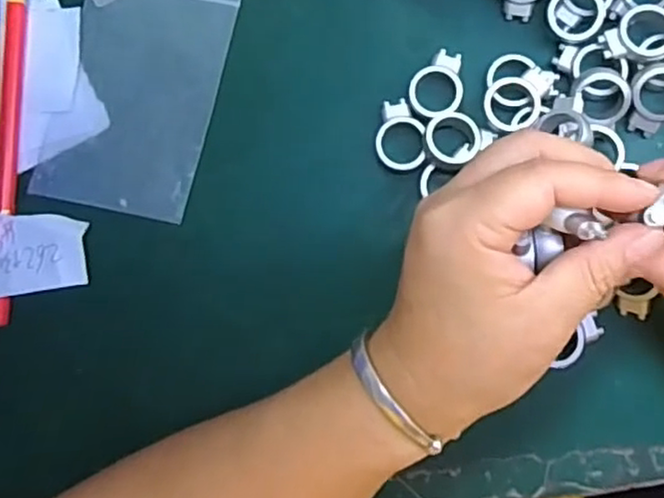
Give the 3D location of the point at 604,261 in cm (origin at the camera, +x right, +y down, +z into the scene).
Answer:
(9.4, 0.4, 21.6)

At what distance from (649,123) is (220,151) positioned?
0.21 m

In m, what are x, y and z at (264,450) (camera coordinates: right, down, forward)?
(-0.022, 0.070, 0.253)

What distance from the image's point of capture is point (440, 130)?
0.29 metres

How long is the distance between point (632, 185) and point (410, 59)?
0.13 meters

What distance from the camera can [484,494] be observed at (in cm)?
30.0

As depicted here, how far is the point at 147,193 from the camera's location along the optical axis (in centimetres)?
32.0

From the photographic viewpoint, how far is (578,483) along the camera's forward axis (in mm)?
293

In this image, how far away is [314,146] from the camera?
0.31 metres

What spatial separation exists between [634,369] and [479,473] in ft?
0.27

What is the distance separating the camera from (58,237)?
1.054 feet

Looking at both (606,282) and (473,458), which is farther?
(473,458)

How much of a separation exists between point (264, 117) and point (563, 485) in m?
0.22

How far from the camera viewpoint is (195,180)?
0.32 meters

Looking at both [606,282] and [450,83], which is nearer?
[606,282]

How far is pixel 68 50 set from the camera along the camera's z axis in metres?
0.33

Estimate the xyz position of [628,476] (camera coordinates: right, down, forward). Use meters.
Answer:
(0.130, 0.097, 0.288)

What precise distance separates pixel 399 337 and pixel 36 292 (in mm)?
187

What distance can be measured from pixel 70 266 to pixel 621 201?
246mm

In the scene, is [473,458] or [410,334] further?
[473,458]

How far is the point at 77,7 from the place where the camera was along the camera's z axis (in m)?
0.33
